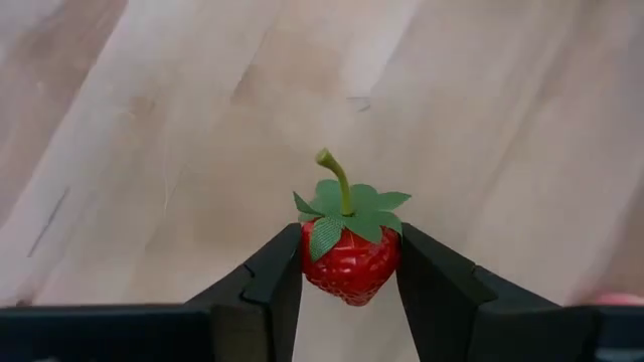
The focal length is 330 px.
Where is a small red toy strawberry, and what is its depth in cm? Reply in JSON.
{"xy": [352, 227], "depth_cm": 9.5}
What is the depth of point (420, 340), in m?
0.084
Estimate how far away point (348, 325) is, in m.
0.134
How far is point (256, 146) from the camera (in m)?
0.121
